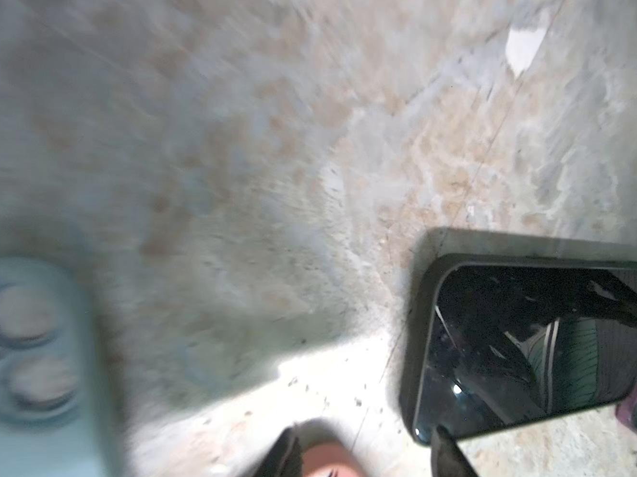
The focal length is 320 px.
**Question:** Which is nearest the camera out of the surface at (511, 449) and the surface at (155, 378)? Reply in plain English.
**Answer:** Of the surface at (511, 449) and the surface at (155, 378), the shallower in depth is the surface at (155, 378).

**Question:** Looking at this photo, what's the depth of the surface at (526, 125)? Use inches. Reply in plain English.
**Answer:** The distance between the camera and the surface at (526, 125) comes out to 4.8 inches.

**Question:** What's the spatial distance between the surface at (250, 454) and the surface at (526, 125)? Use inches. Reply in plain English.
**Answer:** The estimated distance from the surface at (526, 125) to the surface at (250, 454) is 6.1 inches.

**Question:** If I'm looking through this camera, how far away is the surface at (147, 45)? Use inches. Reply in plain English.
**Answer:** The surface at (147, 45) sits 3.6 inches from the camera.

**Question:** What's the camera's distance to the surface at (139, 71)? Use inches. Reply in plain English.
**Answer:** The camera is separated from the surface at (139, 71) by 3.6 inches.

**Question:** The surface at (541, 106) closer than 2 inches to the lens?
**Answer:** no

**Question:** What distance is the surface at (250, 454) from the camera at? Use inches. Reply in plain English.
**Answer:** Seen from the camera, the surface at (250, 454) lies at a depth of 4.5 inches.

